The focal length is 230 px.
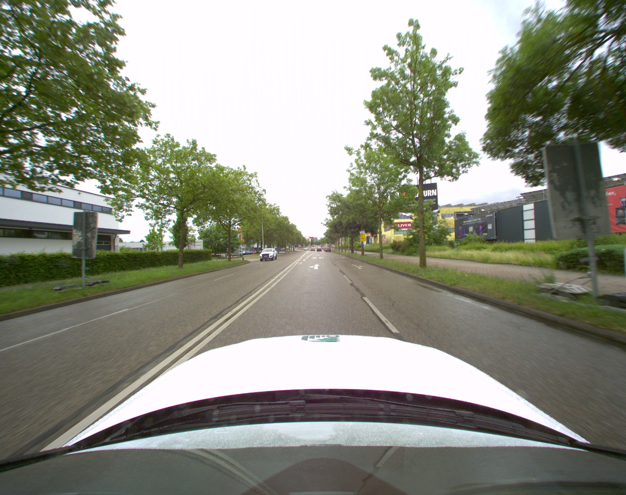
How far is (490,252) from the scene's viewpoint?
16.4 meters

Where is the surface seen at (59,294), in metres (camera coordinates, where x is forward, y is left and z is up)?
(8.75, 9.65, -1.76)

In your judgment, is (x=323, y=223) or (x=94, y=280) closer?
(x=94, y=280)

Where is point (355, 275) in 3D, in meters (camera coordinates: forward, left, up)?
(12.63, -2.07, -1.58)

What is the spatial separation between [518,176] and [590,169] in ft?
4.62

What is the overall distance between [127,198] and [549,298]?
21.7 metres

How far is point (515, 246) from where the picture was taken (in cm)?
1672

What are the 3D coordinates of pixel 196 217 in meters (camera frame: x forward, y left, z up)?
(26.65, 13.77, 3.17)

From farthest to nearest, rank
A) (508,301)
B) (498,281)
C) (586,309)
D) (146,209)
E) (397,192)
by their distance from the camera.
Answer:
(397,192) > (146,209) > (498,281) > (508,301) > (586,309)

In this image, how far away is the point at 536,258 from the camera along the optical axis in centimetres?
1258

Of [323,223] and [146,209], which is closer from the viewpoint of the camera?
[146,209]

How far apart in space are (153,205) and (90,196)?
2365 centimetres

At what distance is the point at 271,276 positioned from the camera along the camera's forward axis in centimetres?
1313

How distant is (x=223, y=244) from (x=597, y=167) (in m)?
43.8

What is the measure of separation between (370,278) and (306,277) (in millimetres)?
3180

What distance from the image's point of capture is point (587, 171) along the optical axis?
510cm

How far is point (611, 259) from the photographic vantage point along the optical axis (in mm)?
8991

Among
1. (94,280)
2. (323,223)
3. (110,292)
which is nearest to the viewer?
(110,292)

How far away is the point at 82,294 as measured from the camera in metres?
9.16

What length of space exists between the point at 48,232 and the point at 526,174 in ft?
135

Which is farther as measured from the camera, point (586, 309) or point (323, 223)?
point (323, 223)

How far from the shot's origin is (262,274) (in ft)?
46.5

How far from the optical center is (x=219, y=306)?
6327 millimetres
